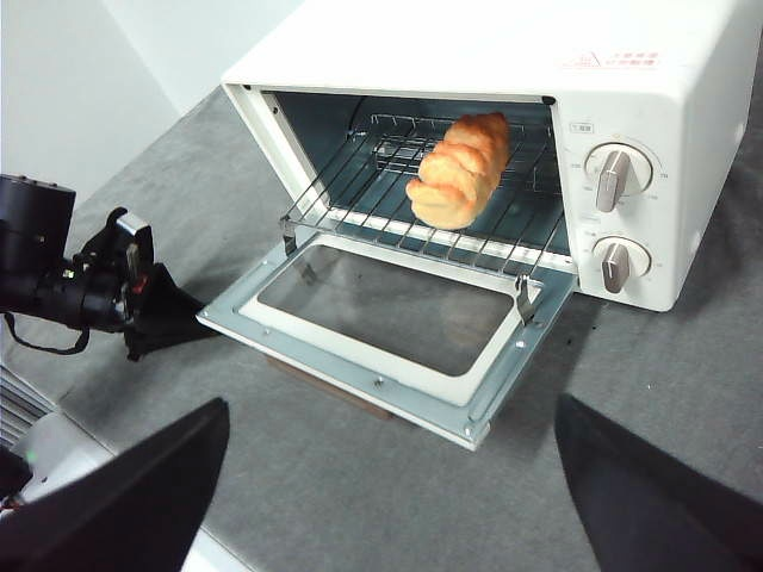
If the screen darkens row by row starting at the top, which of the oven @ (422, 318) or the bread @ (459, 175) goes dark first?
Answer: the bread
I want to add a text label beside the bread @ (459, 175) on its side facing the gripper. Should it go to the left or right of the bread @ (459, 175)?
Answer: left
